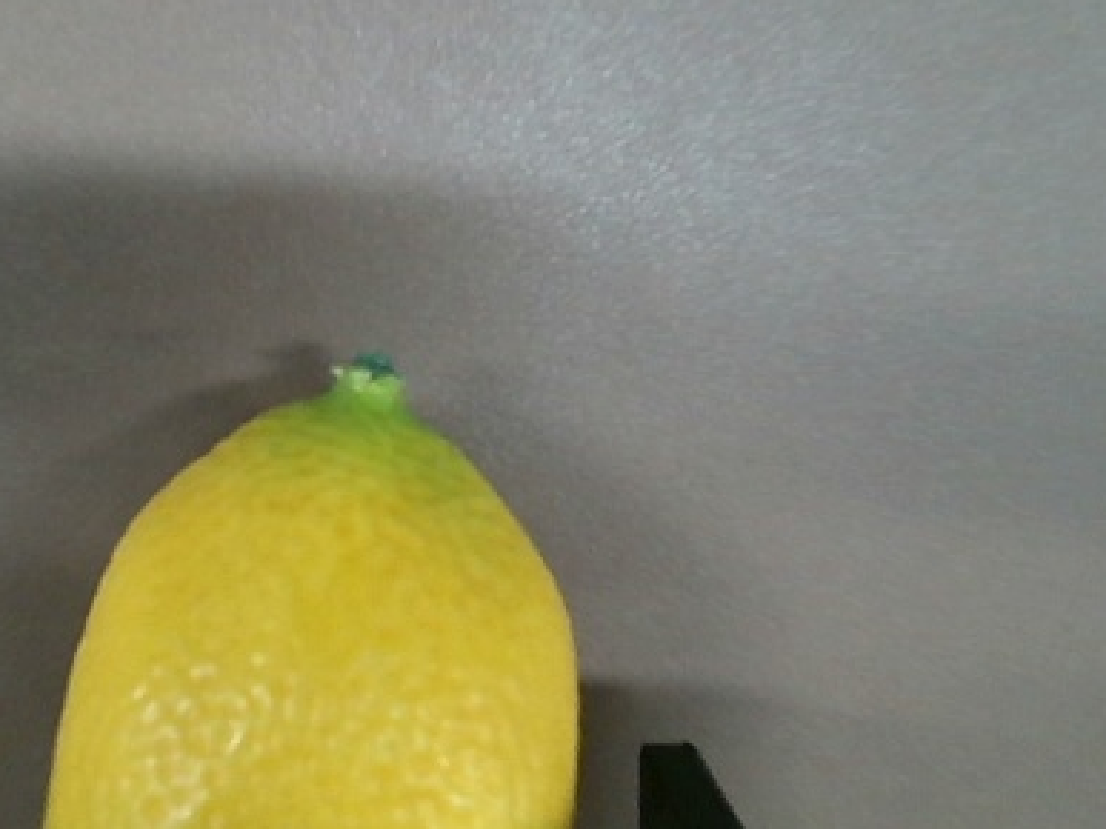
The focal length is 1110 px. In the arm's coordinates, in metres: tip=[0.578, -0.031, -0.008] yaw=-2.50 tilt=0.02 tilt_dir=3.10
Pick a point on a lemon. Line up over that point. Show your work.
Lemon: pixel (315, 713)
Going straight down, the gripper lands at: (316, 761)
Error right in the image ≈ 0.004 m
Error up in the image ≈ 0.035 m
Image right, in the arm's axes = (cos(yaw), sin(yaw)) = (cos(-2.50), sin(-2.50)) = (-0.801, -0.598)
Image up, in the arm's axes = (-sin(yaw), cos(yaw)) = (0.598, -0.801)
Move = error right × image right + error up × image up = 0.004 × (-0.801, -0.598) + 0.035 × (0.598, -0.801) = (0.018, -0.030) m
Goal = tip + move = (0.578, -0.031) + (0.018, -0.030) = (0.596, -0.061) m
Length of the move = √(0.018² + (-0.030)²) = 0.035 m
Lined up already (within 0.02 m)? 0.035 ≥ 0.02, so no
